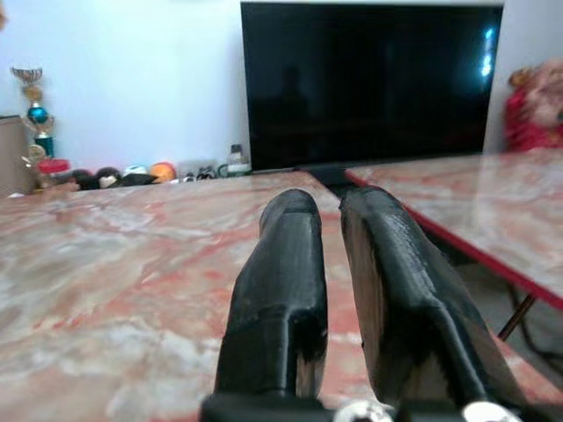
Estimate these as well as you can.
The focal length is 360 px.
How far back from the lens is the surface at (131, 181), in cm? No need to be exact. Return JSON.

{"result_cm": 118}

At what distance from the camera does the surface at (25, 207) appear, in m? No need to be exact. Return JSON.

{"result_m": 0.79}

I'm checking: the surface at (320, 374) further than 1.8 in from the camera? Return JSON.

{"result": true}

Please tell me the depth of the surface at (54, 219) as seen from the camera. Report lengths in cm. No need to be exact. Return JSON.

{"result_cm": 69}

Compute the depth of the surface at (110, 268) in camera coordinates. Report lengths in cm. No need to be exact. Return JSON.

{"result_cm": 48}

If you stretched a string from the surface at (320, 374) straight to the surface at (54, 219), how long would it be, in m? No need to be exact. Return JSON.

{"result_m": 0.77}

